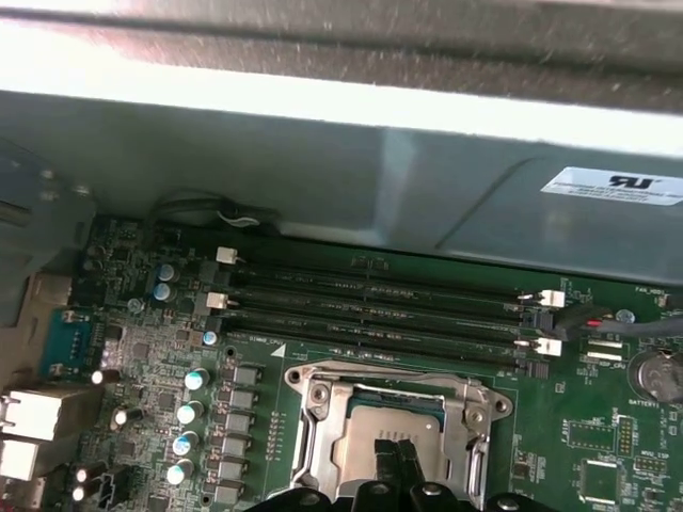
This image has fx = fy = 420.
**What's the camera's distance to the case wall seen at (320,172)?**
12 centimeters

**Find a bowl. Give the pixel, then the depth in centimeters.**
I don't see the bowl anywhere in the frame.

